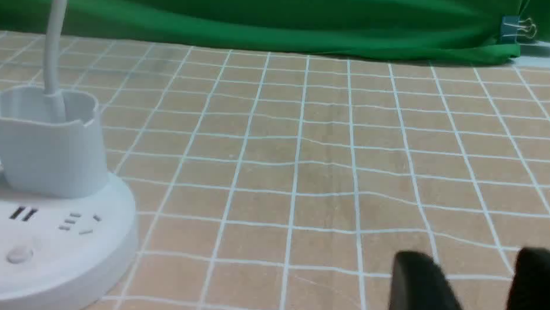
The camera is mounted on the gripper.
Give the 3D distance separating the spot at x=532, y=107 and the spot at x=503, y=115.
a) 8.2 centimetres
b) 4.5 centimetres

b

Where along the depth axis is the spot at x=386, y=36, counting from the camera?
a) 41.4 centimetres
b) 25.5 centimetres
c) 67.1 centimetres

c

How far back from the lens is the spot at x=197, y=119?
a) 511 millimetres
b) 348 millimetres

a

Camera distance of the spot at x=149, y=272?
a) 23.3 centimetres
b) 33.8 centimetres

b

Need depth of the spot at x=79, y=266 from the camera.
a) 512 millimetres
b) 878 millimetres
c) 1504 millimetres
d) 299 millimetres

d

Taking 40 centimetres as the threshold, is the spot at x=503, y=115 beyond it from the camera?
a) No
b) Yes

b

